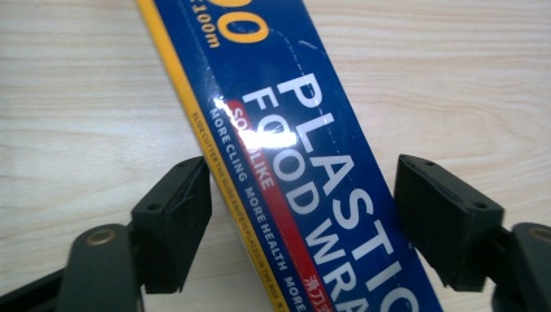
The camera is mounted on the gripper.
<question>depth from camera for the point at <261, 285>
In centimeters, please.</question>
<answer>13.3</answer>
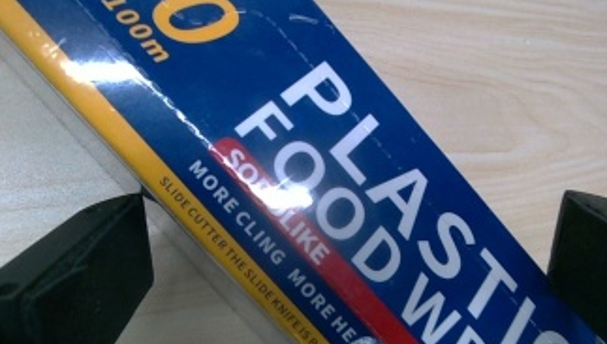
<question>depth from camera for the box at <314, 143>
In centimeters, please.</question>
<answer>7.9</answer>
